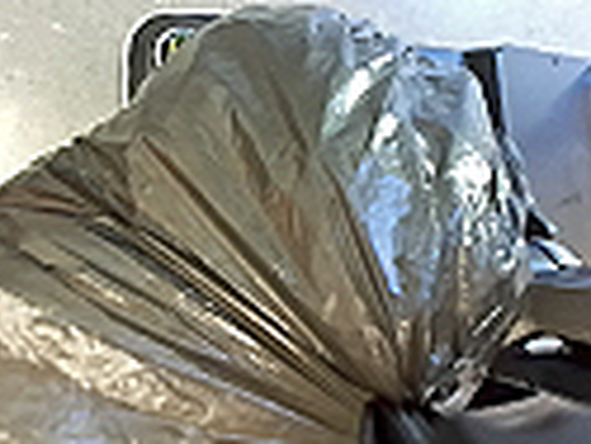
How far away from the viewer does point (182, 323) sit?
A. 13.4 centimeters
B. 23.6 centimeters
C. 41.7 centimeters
A
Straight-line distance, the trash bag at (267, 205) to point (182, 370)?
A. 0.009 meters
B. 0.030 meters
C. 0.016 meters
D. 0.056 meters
D
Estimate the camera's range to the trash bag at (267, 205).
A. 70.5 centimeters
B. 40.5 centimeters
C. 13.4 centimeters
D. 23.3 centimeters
C
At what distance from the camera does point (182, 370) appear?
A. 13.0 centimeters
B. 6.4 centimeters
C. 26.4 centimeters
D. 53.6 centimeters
A
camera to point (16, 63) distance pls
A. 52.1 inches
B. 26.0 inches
B
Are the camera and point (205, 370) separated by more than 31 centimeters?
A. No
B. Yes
A
